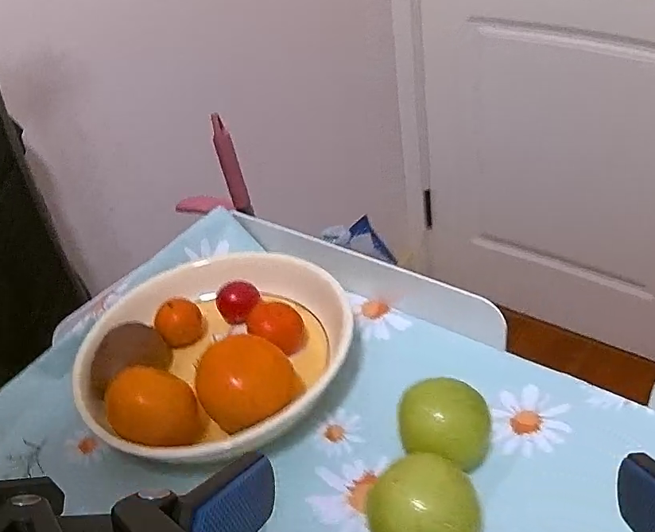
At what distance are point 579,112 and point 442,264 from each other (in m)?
0.64

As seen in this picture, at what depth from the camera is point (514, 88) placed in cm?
121.4

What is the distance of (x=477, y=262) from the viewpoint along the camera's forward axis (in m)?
1.55

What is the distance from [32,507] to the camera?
0.08m

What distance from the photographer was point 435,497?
252mm

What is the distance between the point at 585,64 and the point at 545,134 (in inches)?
7.62

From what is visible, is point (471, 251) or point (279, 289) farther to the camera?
point (471, 251)

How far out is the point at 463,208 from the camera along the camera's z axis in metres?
1.48

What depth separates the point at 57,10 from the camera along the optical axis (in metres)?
0.76

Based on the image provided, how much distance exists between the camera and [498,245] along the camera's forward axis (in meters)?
1.47

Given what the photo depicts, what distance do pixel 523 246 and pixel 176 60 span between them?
0.93 metres

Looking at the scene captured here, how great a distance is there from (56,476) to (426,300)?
0.942 feet

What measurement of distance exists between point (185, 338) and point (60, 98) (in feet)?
1.91

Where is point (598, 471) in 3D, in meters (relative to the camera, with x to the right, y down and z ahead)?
(0.149, 0.114, 0.292)

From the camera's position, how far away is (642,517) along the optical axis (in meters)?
0.10

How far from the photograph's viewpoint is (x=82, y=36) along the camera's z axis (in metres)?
0.81

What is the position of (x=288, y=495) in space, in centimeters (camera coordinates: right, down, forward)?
(-2.6, 12.9, 32.1)

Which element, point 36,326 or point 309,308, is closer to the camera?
point 309,308

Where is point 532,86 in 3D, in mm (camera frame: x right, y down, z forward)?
(426, -394, 1181)

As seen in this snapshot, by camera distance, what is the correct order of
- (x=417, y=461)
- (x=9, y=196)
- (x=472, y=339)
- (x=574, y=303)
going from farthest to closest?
(x=574, y=303) > (x=9, y=196) > (x=472, y=339) > (x=417, y=461)

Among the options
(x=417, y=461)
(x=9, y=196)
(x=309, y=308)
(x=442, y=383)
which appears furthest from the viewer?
(x=9, y=196)

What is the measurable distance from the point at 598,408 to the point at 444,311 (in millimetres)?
125

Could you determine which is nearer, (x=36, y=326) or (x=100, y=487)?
(x=100, y=487)
